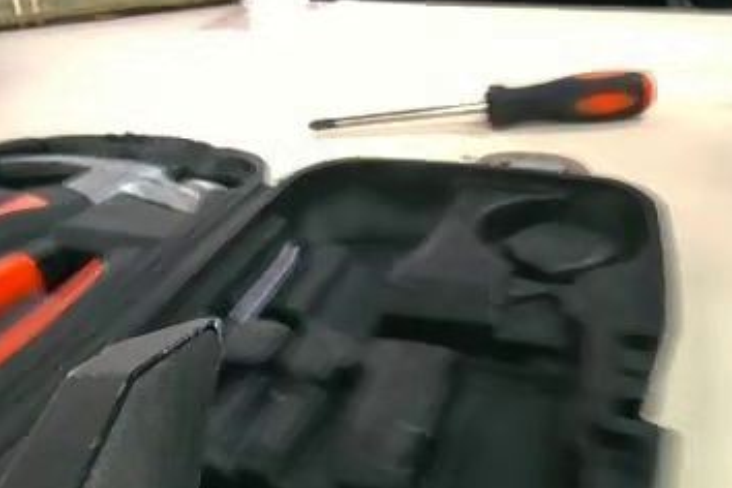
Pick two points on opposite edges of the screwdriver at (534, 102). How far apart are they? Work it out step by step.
Real size: about 17.5 cm
Edges: (325, 118), (654, 93)
Size in pixels = sqrt((654 - 325)^2 + (118 - 93)^2) = 330 px
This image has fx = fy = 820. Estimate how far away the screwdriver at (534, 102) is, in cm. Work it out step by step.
Depth = focal length * real size / size in pixels = 820 * 17.5 / 330 = 43.5 cm
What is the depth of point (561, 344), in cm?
22.8
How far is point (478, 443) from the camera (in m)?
0.204
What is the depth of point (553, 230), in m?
0.285
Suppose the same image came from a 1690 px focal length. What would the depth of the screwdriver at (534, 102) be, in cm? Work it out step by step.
Depth = focal length * real size / size in pixels = 1690 * 17.5 / 330 = 89.6 cm
